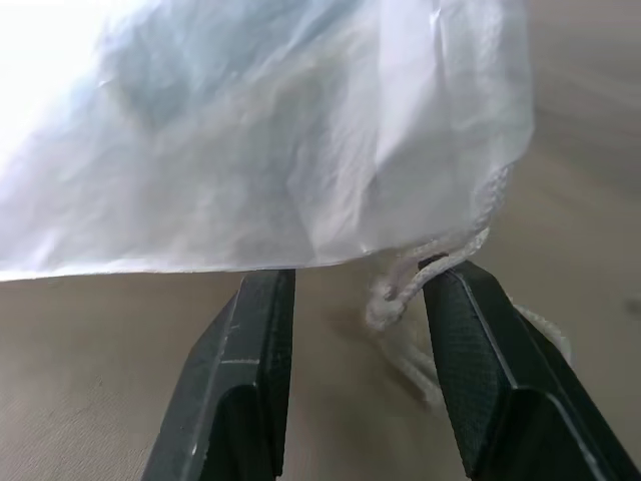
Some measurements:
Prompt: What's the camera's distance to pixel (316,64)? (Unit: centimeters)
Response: It's 7.9cm away.

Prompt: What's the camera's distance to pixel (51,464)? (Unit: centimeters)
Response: It's 8.5cm away.

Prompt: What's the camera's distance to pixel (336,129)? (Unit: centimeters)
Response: It's 7.9cm away.

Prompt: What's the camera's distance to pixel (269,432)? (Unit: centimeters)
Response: It's 6.5cm away.

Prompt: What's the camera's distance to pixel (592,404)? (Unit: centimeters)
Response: It's 5.9cm away.

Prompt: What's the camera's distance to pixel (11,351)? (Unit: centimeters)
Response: It's 9.6cm away.

